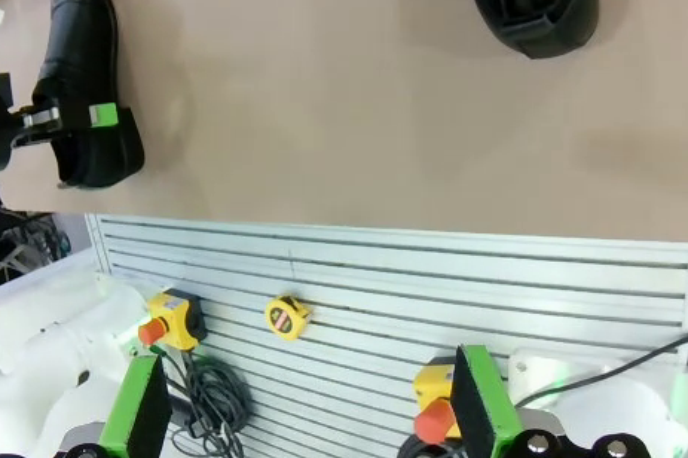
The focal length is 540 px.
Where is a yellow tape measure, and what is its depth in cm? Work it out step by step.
Pixel: (287, 315)
Endpoints: (269, 303), (302, 329)
Apparent size = √((302 − 269)² + (329 − 303)²) = 42 px
Actual size ≈ 5.9 cm
Distance from the camera = focal length × actual size ÷ apparent size = 540 × 5.9 ÷ 42 = 75.9 cm
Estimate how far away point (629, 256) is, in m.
0.439
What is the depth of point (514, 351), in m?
0.547
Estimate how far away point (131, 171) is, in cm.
59.3
